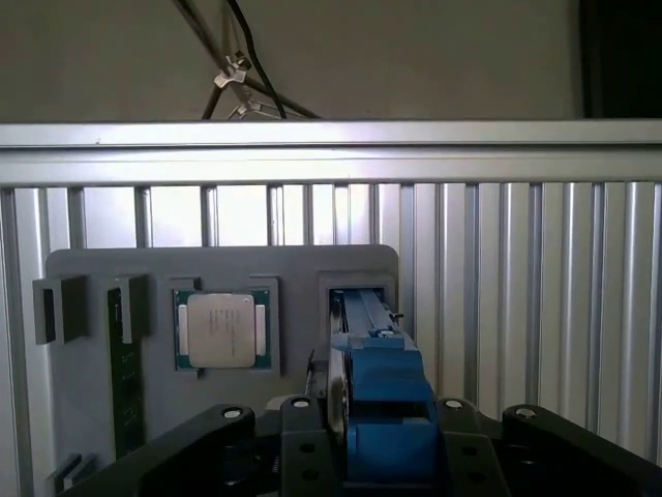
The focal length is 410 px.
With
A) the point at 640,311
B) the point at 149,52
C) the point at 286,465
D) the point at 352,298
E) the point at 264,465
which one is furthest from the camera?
the point at 149,52

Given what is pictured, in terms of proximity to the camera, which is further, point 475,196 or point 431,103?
point 431,103

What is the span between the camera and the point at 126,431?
22.5cm

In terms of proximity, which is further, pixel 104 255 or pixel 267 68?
pixel 267 68

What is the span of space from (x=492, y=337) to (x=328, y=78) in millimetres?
908

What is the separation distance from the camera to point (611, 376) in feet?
0.847

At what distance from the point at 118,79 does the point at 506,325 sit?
110.4 centimetres

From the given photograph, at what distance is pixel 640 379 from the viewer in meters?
0.259

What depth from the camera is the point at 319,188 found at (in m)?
0.245

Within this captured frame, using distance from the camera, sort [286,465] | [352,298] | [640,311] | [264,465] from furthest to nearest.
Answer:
[640,311], [352,298], [264,465], [286,465]

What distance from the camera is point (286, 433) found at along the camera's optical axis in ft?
0.289

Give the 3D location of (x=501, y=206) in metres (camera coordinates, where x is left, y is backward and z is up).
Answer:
(-0.104, -0.250, 0.027)

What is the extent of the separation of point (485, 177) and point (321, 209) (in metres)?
0.103

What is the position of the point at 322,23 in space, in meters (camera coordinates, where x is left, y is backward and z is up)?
(0.027, -1.008, 0.569)

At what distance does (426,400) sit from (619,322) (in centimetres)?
22.4

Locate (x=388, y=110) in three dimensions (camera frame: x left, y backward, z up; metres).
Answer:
(-0.140, -1.018, 0.354)

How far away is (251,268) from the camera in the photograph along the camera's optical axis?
0.780ft

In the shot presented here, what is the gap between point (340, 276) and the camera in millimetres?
216

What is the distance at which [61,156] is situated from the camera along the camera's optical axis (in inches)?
9.46

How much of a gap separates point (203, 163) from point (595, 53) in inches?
43.81

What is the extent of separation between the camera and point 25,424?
0.248 meters

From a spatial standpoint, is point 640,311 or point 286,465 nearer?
point 286,465

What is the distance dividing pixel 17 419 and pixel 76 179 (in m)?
0.152
